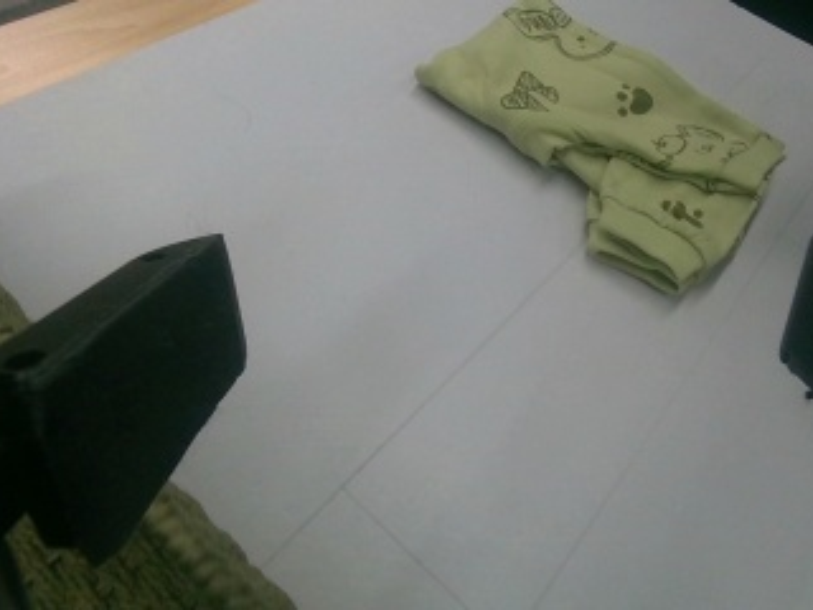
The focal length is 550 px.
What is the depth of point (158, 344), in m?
0.069
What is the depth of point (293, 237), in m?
0.298
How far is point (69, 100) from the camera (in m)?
0.324
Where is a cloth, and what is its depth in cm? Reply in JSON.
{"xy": [588, 105], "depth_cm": 36.3}
